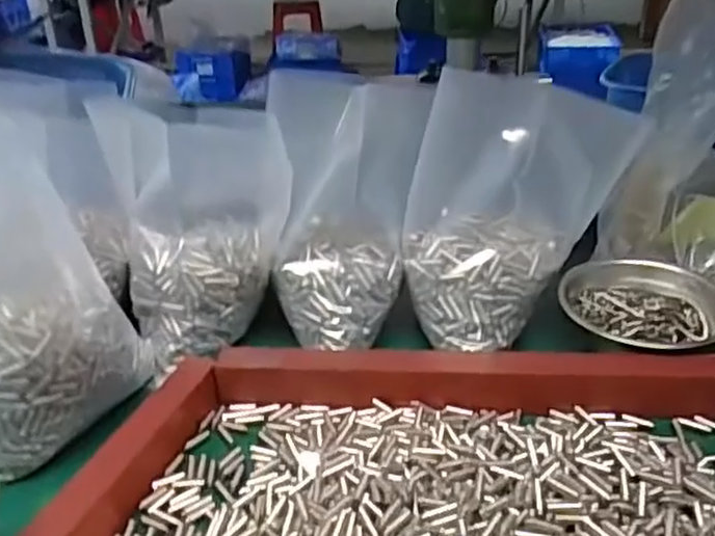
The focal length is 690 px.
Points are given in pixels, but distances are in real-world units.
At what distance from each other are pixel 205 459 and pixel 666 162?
423mm

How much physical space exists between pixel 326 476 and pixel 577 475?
15.2 centimetres

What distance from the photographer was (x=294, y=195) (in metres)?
0.535

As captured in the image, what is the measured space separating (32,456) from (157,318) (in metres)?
0.149

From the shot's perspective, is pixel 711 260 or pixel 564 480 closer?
pixel 564 480

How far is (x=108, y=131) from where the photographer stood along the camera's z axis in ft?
1.732

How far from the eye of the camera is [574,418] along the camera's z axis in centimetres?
48.3

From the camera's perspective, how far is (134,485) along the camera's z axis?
0.435 metres

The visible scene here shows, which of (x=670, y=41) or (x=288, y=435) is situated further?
(x=670, y=41)

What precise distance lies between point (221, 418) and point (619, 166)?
370 millimetres

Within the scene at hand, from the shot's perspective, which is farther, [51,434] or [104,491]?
[51,434]

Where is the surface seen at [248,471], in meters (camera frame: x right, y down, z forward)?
(-0.072, 0.135, 0.460)

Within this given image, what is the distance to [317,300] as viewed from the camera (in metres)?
0.549

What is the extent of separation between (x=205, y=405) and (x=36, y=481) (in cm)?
12.3

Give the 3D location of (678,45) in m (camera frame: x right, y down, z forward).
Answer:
(0.258, -0.180, 0.565)

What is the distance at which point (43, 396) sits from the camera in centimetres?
44.2

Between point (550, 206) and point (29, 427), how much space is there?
41.0 centimetres

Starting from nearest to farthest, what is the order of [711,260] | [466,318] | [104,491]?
[104,491], [466,318], [711,260]

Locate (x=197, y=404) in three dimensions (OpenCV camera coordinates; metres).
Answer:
(-0.115, 0.098, 0.497)

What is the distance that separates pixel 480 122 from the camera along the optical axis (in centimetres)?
51.4

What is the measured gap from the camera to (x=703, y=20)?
1.774 feet

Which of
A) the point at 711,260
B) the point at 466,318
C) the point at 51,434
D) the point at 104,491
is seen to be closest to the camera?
the point at 104,491

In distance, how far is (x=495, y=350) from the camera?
541 mm
